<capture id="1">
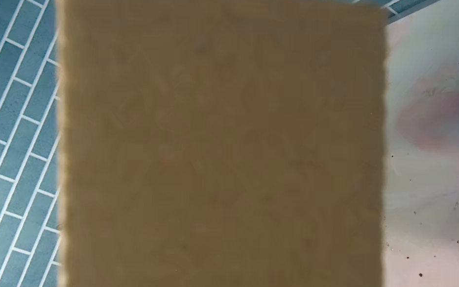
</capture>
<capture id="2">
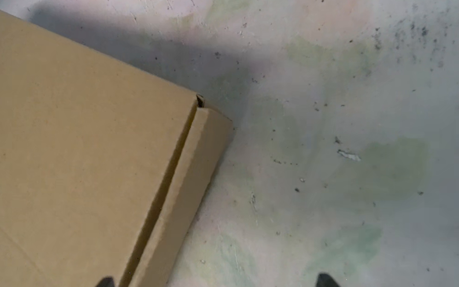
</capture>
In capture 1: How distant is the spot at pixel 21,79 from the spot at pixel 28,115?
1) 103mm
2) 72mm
2)
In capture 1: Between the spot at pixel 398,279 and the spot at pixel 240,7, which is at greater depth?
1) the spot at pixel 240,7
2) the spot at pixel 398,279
2)
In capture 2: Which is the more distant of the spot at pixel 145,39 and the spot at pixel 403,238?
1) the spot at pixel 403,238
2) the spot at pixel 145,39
2)
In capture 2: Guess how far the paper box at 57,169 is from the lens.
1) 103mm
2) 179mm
2)
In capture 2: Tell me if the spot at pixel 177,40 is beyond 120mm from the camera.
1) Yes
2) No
1)
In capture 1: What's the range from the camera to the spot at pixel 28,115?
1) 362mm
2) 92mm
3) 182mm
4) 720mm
4)
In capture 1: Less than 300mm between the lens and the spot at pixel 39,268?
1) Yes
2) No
2)
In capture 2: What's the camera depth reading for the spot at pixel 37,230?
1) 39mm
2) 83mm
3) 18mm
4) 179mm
4)
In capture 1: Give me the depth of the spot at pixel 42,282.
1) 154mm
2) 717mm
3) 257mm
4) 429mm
2)
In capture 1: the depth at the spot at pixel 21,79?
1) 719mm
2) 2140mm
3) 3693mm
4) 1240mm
1)
